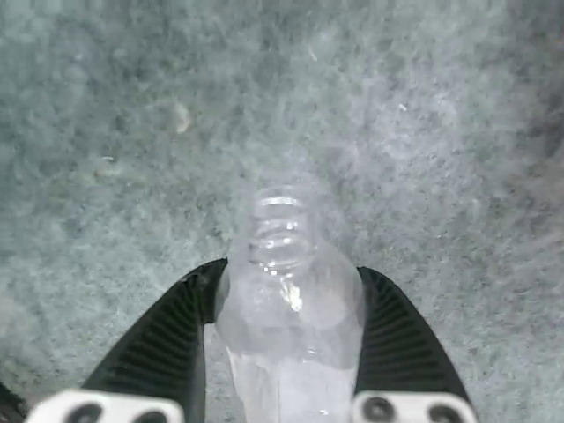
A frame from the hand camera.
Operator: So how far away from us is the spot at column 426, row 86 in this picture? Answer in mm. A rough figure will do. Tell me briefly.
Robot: Somewhere near 124 mm.
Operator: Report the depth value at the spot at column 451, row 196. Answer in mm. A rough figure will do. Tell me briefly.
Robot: Approximately 140 mm.
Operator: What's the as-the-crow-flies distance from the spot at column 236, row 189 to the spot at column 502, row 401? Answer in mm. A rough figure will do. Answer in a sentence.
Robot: They're about 163 mm apart.
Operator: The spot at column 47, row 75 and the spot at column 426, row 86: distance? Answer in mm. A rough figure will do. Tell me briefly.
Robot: Roughly 118 mm in a straight line.
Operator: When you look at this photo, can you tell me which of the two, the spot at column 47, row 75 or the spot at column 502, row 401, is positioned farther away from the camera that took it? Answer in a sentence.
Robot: The spot at column 502, row 401 is the farther one.
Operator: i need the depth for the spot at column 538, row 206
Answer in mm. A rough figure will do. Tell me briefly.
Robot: Maybe 141 mm.
